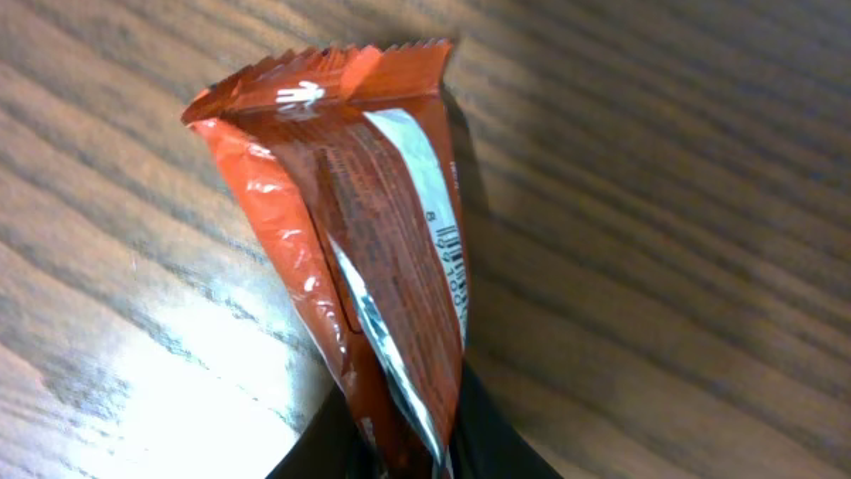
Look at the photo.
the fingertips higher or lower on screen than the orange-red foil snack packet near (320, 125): lower
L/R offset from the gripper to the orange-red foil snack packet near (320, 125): left 1.1 cm
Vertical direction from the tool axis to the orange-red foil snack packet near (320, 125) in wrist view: up
